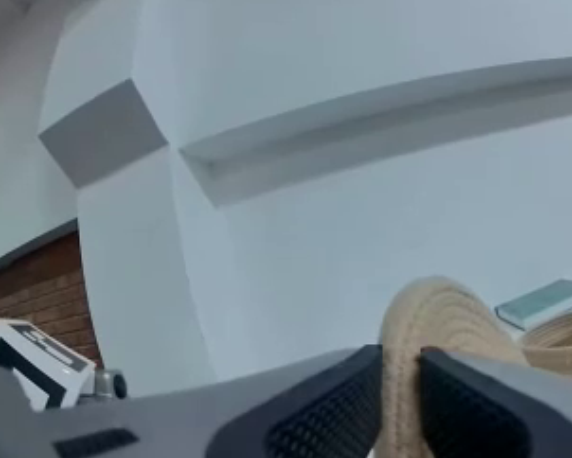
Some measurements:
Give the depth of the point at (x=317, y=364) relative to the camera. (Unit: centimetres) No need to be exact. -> 10 cm
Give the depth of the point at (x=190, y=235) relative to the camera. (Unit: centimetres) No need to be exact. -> 83 cm
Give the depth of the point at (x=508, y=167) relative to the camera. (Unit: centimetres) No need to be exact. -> 70 cm
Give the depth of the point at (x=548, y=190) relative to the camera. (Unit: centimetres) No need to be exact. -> 65 cm
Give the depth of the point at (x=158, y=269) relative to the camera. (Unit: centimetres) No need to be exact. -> 81 cm
